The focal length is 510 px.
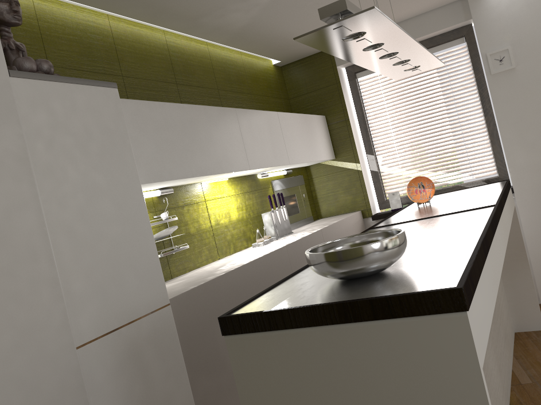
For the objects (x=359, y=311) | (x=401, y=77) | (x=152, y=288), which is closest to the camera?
(x=359, y=311)

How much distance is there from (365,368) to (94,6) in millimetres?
2443

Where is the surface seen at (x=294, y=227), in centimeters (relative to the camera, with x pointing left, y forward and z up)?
(-21, 457, -22)

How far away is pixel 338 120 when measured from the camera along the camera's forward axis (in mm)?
4897

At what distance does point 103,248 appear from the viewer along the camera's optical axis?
6.63 feet

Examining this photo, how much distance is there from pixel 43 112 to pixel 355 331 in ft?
4.61

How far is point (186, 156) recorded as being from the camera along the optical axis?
2.85 metres

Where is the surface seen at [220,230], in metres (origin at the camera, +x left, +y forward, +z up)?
(0.35, 3.57, -0.20)

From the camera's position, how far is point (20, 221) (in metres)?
1.73

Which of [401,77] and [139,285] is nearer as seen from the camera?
[139,285]

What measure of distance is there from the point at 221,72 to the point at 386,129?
1.76m

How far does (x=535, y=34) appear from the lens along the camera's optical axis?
13.0ft

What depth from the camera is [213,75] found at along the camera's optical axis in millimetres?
3926

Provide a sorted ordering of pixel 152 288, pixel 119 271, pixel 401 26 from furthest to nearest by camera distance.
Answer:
pixel 401 26, pixel 152 288, pixel 119 271

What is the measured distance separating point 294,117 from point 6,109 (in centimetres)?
277

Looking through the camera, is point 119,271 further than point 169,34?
No

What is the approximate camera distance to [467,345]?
3.70 feet

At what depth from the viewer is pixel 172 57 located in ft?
11.5

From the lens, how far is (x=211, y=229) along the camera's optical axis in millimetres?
3490

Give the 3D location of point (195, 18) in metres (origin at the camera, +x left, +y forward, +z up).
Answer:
(0.49, 3.30, 1.20)

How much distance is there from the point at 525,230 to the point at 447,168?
876 millimetres

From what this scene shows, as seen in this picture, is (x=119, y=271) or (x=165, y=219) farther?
(x=165, y=219)

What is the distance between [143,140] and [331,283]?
143cm
